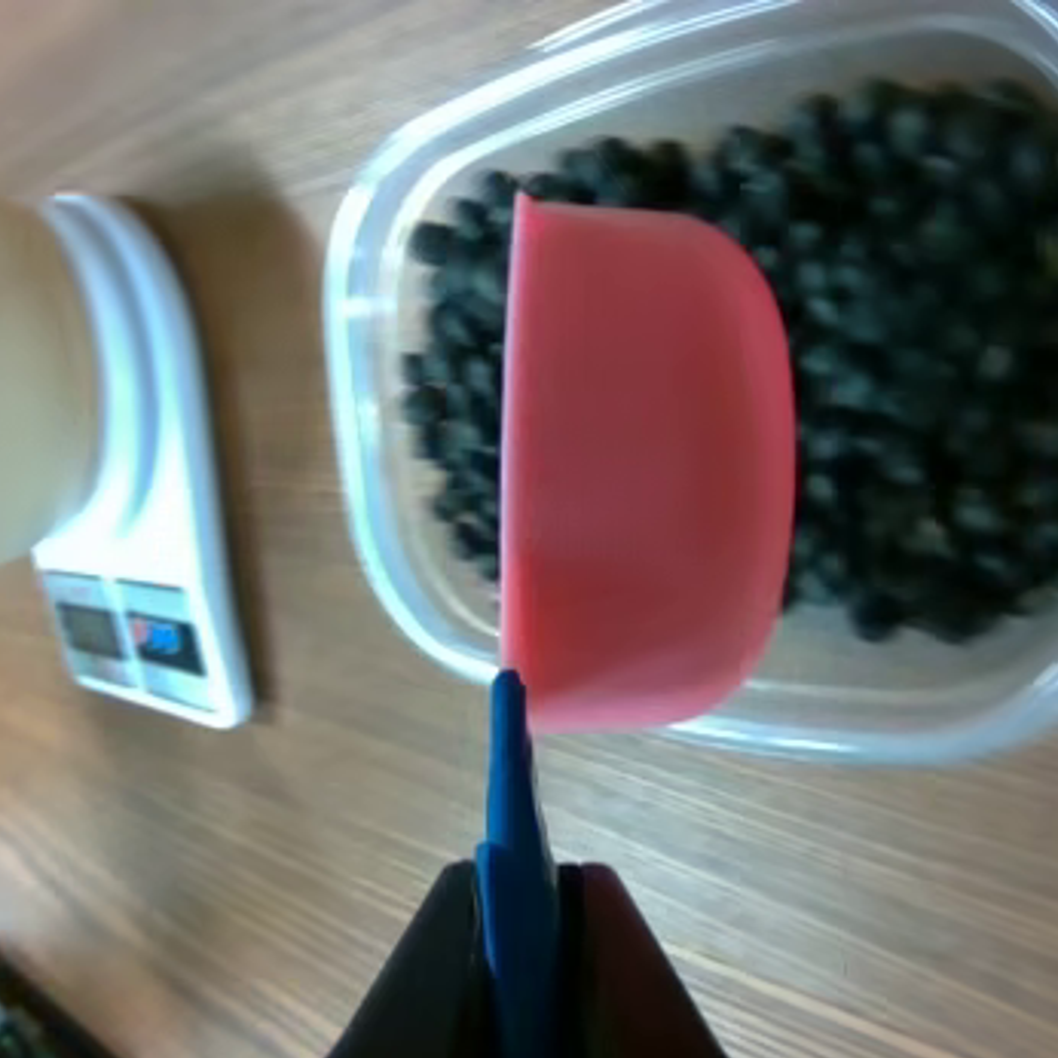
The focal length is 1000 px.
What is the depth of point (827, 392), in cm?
17.0
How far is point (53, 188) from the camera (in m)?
0.455
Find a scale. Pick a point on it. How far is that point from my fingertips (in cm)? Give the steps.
Where the fingertips would meet: pixel (531, 913), depth ≈ 9.5 cm
Scale: pixel (133, 567), depth ≈ 41.6 cm
Forward = object depth − fingertip depth = 41.6 − 9.5 = 32.1 cm
Right of the fingertips ≈ -16.8 cm
Down from the fingertips ≈ -2.7 cm
Total distance = √(forward² + right² + down²) = √(32.1² + (-16.8)² + (-2.7)²) = 36.3 cm
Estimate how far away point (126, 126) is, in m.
0.402
